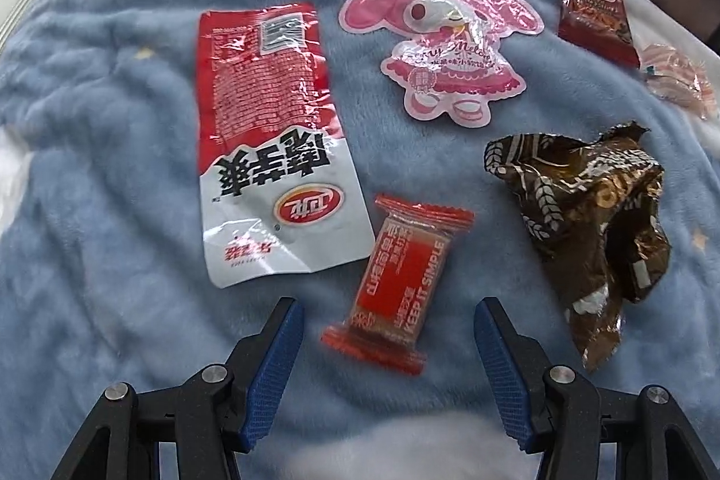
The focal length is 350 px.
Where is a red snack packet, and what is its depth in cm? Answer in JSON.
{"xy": [382, 328], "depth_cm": 11.1}
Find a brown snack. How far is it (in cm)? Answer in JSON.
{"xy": [586, 198], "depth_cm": 10.6}
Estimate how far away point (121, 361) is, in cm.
10.8
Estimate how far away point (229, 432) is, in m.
0.060
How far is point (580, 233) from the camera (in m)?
0.106
